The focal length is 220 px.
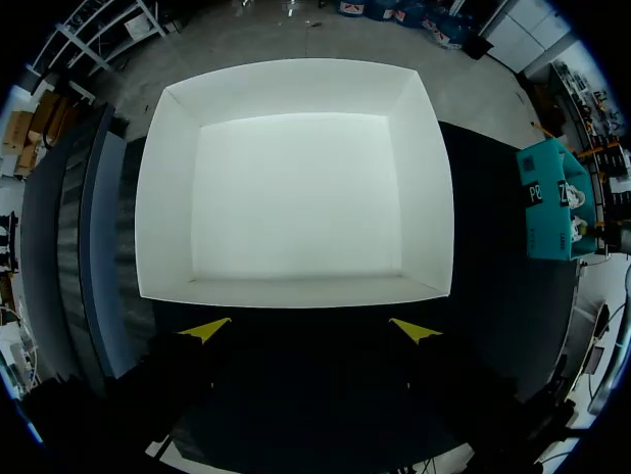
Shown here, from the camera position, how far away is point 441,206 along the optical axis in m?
0.228

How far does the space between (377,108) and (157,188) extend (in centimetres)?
38.4

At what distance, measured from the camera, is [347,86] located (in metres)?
0.273

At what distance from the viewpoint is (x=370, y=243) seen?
1.142ft

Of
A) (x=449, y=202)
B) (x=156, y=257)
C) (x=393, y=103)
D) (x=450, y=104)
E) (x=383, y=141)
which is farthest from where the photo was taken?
(x=450, y=104)

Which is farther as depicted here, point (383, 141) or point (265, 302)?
point (383, 141)

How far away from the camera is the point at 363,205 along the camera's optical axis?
0.349 m

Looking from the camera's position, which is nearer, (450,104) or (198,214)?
(198,214)

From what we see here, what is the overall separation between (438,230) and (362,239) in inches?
5.32

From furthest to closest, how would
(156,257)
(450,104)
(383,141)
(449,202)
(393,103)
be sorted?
(450,104) → (383,141) → (393,103) → (156,257) → (449,202)

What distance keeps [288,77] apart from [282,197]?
0.195 meters

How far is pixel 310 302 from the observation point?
218mm

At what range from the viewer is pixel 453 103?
1039 millimetres

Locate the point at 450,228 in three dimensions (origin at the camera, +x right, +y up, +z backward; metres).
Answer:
(0.155, 0.011, -0.213)

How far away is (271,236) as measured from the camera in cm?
34.5

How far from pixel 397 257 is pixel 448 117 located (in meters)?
1.278

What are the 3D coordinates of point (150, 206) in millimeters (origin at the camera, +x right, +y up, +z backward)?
(-222, 42, -227)

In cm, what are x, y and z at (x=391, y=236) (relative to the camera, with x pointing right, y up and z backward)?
(12.8, 0.1, -34.9)

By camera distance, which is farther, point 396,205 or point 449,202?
point 396,205

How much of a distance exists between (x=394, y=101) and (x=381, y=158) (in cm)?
11.0

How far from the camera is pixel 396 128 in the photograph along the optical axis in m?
0.324

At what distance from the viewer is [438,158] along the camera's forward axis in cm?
22.2

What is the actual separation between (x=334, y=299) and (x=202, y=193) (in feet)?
0.955
